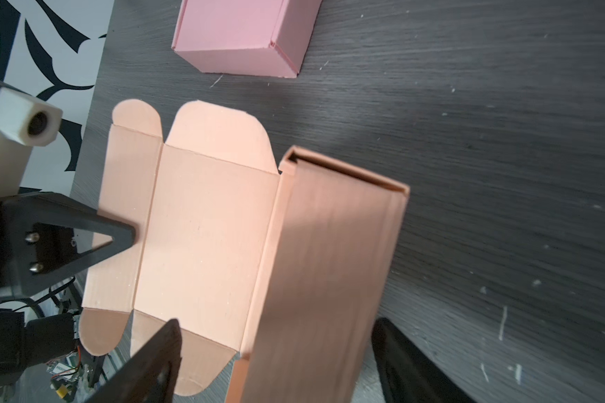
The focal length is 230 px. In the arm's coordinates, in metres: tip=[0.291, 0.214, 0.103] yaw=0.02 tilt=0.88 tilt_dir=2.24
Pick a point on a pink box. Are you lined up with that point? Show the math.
Pink box: at (243, 28)
Spot straight below the gripper: (275, 329)
Error right in the image ≈ -0.061 m
Error up in the image ≈ 0.202 m
Image right, in the arm's axes = (cos(yaw), sin(yaw)) = (cos(0.02), sin(0.02)) = (1.000, 0.020)
Image up, in the arm's axes = (-sin(yaw), cos(yaw)) = (-0.020, 1.000)
Move = error right · image right + error up · image up = -0.061 · (1.000, 0.020) + 0.202 · (-0.020, 1.000) = (-0.065, 0.201) m
New position = tip + move = (0.291, 0.214) + (-0.065, 0.201) = (0.226, 0.415) m
Distance to move = √((-0.065)² + 0.201²) = 0.211 m
Lined up (within 0.02 m)? 0.211 ≥ 0.02, so no
